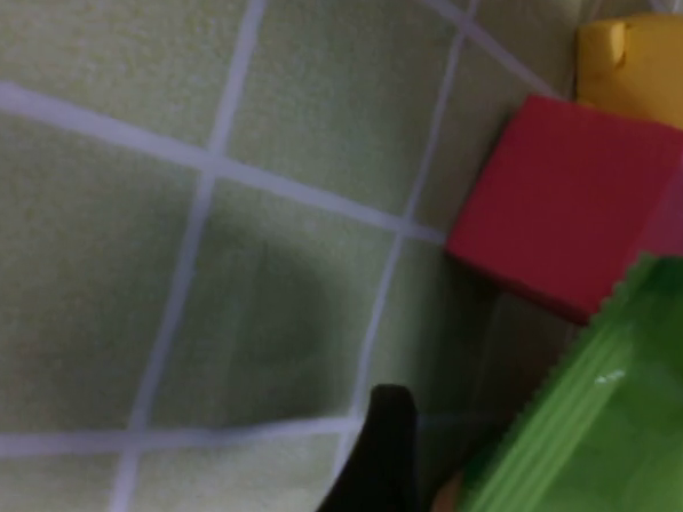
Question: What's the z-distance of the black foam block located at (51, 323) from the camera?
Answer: no black foam block in this image

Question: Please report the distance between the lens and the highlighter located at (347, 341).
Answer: not visible

Question: Work out how far the spot at pixel (365, 479) is from the spot at pixel (636, 325).
Answer: 1.8 in

Question: Locate the red block with one point.
Answer: (568, 202)

